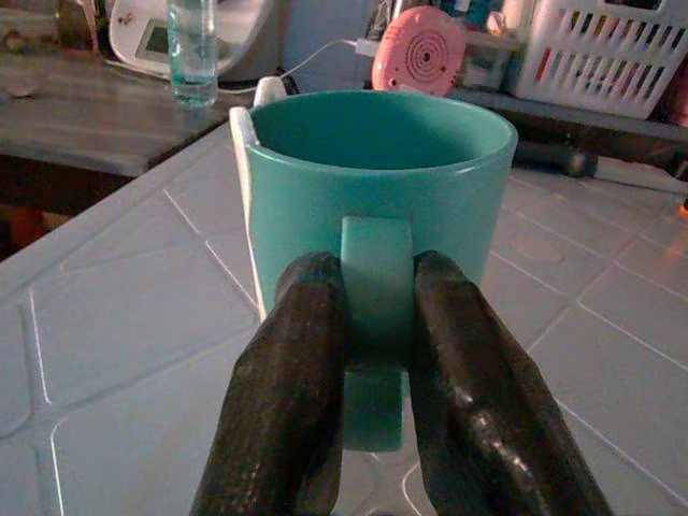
[request] depth check: the spot at pixel (276, 165) vs the spot at pixel (94, 448), which is farther
[reply] spot at pixel (94, 448)
[request] What is the true 3D distance from the spot at pixel (356, 264) to the spot at pixel (395, 161) in meters? A rough figure will do. Leave out the unit.
[reply] 0.11
[request] Depth to the spot at pixel (459, 352), please. In meters, please. A rough figure will do. Leave out the unit.
[reply] 0.06
[request] Between the spot at pixel (459, 352) and the spot at pixel (185, 448), how far is it in meters? A rough figure will do. Leave out the unit.
[reply] 0.15
[request] what is distance of the spot at pixel (185, 448) to the camera
In meters, please. A rough figure will do. Leave out the unit.
[reply] 0.17
[request] Who is nearer to the camera, the spot at pixel (591, 119) or the spot at pixel (395, 161)?
[reply] spot at pixel (395, 161)
[request] depth from camera for the spot at pixel (356, 264)
In meters, please. A rough figure will do. Leave out the unit.
[reply] 0.08
[request] Please compute the straight-line distance between the spot at pixel (591, 119) and the spot at pixel (94, 448). In meters, please. A rough figure will do. Leave out the unit.
[reply] 0.73
